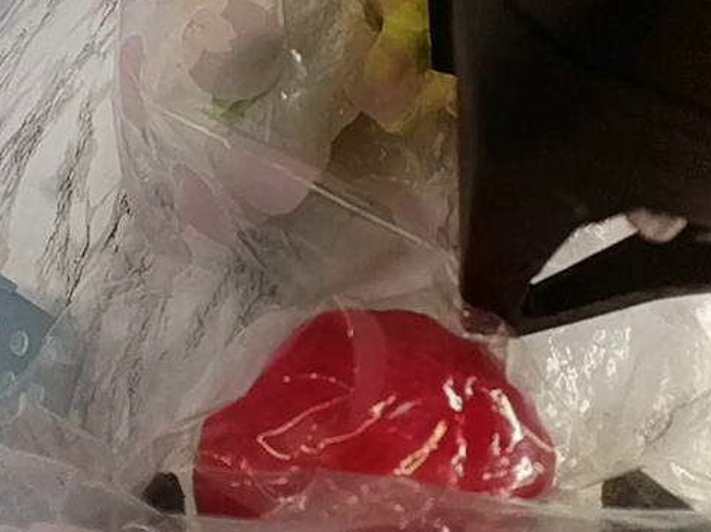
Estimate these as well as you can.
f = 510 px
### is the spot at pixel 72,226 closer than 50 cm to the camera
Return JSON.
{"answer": true}

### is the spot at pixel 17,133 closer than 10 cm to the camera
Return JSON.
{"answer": false}

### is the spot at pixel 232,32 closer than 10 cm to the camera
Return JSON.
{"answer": false}

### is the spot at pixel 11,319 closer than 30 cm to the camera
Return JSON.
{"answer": true}

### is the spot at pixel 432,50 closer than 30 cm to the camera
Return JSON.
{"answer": true}

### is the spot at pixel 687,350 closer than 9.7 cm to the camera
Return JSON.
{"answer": false}

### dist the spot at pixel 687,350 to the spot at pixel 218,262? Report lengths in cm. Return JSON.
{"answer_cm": 16.7}

